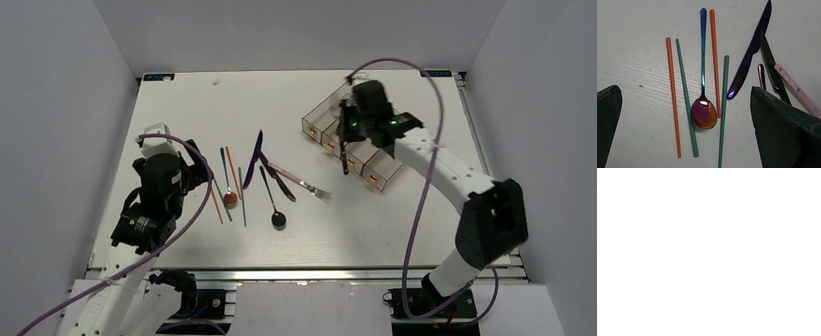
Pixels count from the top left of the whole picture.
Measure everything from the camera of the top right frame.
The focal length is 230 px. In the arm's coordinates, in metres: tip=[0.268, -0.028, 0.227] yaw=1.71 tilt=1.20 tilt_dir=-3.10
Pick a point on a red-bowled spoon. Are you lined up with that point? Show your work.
Red-bowled spoon: pixel (703, 112)
Where the gripper would land, going straight down: (655, 118)
Gap right in the picture ~ 0.070 m
Gap up in the picture ~ 0.008 m
Picture right, in the arm's axes = (cos(yaw), sin(yaw)) = (cos(1.71), sin(1.71)) = (-0.139, 0.990)
Picture up, in the arm's axes = (-sin(yaw), cos(yaw)) = (-0.990, -0.139)
Move = gap right * picture right + gap up * picture up = 0.070 * (-0.139, 0.990) + 0.008 * (-0.990, -0.139) = (-0.018, 0.068) m
New position = tip + move = (0.268, -0.028) + (-0.018, 0.068) = (0.250, 0.040) m
Length of the move = sqrt((-0.018)**2 + 0.068**2) = 0.070 m
Lined up (within 0.02 m)? 0.070 >= 0.02, so no
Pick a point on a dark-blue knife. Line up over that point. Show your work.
Dark-blue knife: pixel (751, 51)
Where the gripper would land, going straight down: (655, 118)
Gap right in the picture ~ 0.161 m
Gap up in the picture ~ 0.119 m
Picture right, in the arm's axes = (cos(yaw), sin(yaw)) = (cos(1.71), sin(1.71)) = (-0.139, 0.990)
Picture up, in the arm's axes = (-sin(yaw), cos(yaw)) = (-0.990, -0.139)
Move = gap right * picture right + gap up * picture up = 0.161 * (-0.139, 0.990) + 0.119 * (-0.990, -0.139) = (-0.140, 0.143) m
New position = tip + move = (0.268, -0.028) + (-0.140, 0.143) = (0.128, 0.115) m
Length of the move = sqrt((-0.140)**2 + 0.143**2) = 0.200 m
Already lined up (within 0.02 m)? 0.200 >= 0.02, so no
